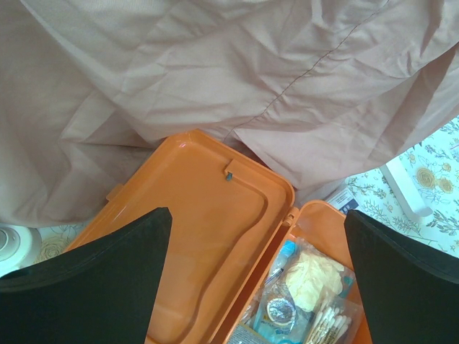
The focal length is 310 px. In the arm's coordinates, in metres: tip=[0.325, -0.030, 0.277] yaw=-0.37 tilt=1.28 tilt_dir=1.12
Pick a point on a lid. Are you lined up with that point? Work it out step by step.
Lid: at (226, 197)
Going straight down, the gripper lands at: (215, 261)
Error right in the image ≈ 0.009 m
Error up in the image ≈ 0.069 m
Image right, in the arm's axes = (cos(yaw), sin(yaw)) = (cos(-0.37), sin(-0.37)) = (0.932, -0.362)
Image up, in the arm's axes = (-sin(yaw), cos(yaw)) = (0.362, 0.932)
Move = error right · image right + error up · image up = 0.009 · (0.932, -0.362) + 0.069 · (0.362, 0.932) = (0.033, 0.061) m
Target = tip + move = (0.325, -0.030) + (0.033, 0.061) = (0.358, 0.031) m
Length of the move = √(0.033² + 0.061²) = 0.069 m
Lined up (within 0.02 m)? 0.069 ≥ 0.02, so no
